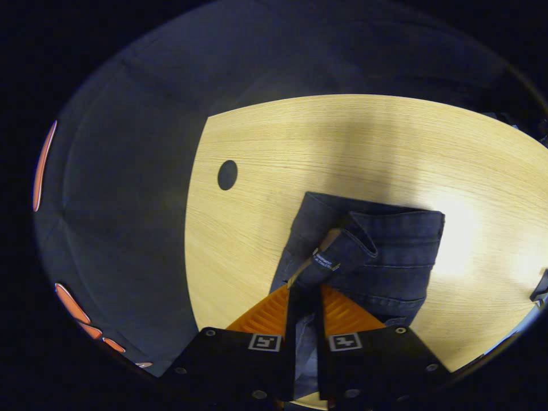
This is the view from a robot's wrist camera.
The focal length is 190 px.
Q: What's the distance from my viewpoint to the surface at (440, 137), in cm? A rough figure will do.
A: It's about 13 centimetres away.
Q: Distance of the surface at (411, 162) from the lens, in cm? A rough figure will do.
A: It's 15 centimetres away.
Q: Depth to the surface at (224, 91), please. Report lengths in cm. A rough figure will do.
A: Its depth is about 40 centimetres.
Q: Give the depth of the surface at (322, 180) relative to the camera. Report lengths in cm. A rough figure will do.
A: It's about 22 centimetres away.
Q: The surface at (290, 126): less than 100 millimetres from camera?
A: No.
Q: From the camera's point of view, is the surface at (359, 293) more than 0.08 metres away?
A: Yes.
